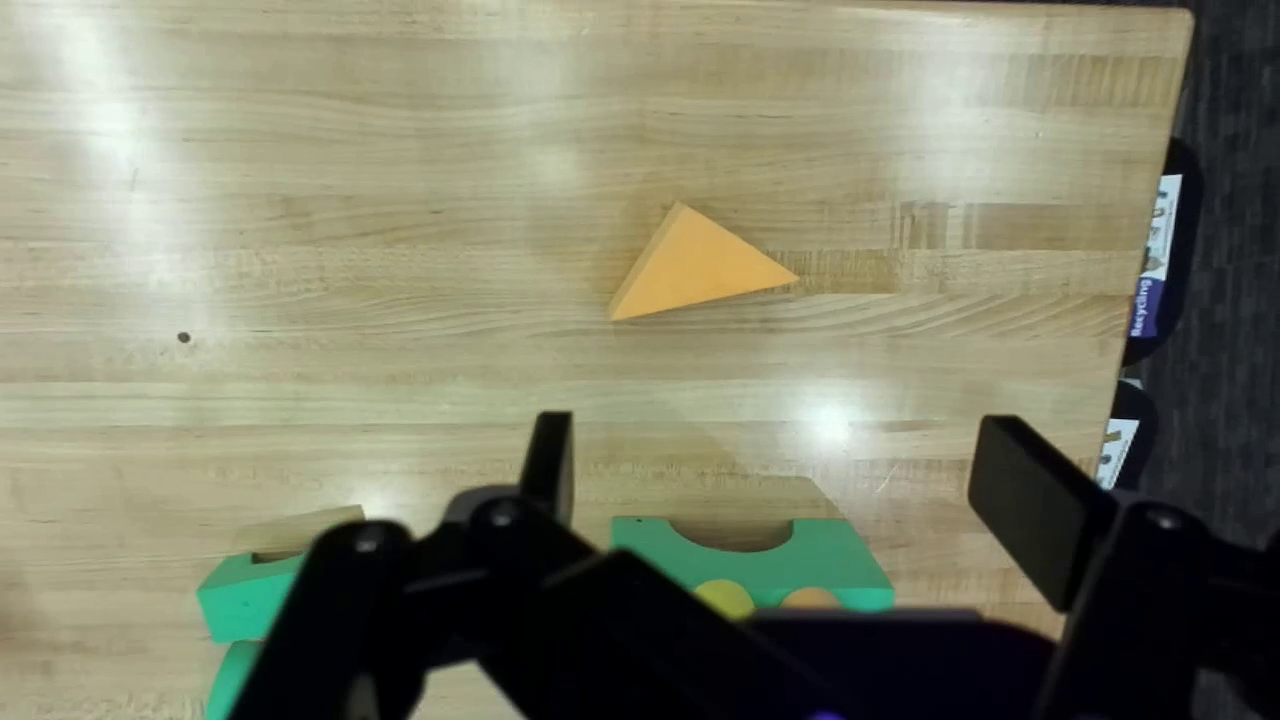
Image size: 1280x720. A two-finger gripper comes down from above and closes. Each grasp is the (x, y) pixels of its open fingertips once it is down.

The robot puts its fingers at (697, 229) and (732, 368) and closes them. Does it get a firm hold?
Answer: No

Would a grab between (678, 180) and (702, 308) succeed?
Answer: Yes

